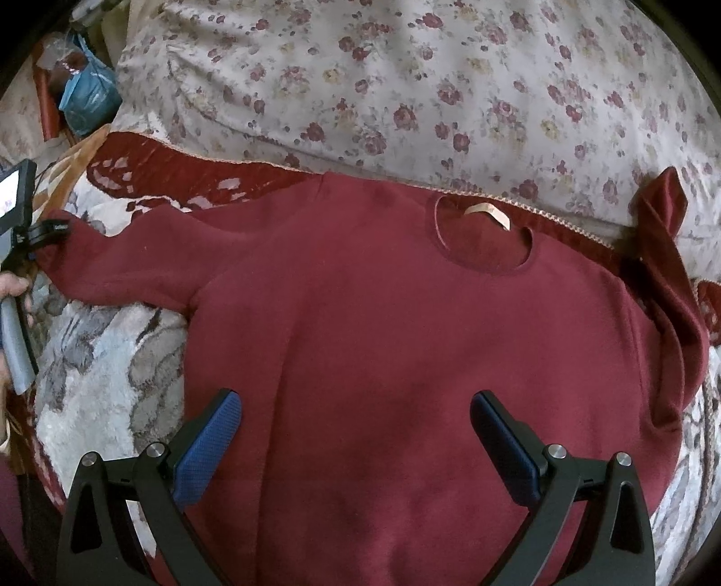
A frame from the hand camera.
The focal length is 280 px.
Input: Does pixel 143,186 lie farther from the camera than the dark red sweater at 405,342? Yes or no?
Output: Yes.
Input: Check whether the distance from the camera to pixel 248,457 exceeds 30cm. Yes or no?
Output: No.
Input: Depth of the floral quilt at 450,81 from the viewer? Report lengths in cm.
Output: ~20.8cm.
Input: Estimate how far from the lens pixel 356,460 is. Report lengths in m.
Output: ~0.112m.
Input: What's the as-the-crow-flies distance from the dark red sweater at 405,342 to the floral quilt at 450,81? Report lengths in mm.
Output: ~281mm.
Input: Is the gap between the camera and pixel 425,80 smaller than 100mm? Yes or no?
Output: No.
